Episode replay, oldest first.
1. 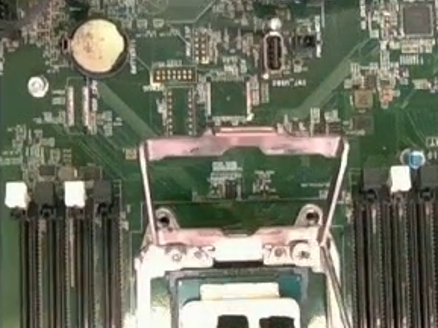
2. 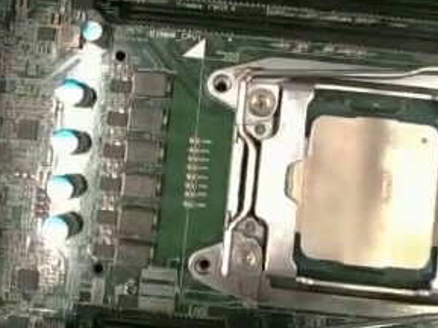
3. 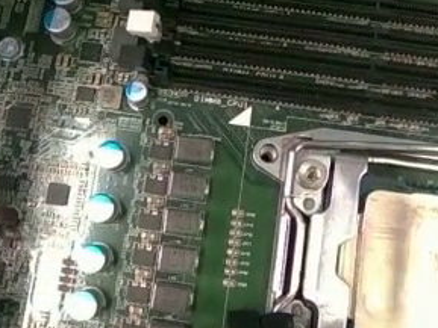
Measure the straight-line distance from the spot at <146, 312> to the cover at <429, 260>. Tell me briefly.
Somewhere around 7.9 cm.
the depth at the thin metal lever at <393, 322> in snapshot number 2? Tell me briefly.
That's 18.5 cm.
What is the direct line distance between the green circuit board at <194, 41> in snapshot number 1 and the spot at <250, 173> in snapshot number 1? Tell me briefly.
About 5.4 cm apart.
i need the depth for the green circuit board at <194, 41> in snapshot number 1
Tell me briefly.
I'd estimate 22.7 cm.
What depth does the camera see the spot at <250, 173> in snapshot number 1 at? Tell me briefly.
Somewhere near 22.9 cm.
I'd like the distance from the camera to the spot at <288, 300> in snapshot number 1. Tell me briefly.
About 22.1 cm.
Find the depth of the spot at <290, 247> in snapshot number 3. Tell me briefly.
Roughly 17.0 cm.
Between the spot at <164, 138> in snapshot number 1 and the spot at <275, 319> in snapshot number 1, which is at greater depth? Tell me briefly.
The spot at <164, 138> in snapshot number 1 is more distant.
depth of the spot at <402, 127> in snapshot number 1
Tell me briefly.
Roughly 22.9 cm.
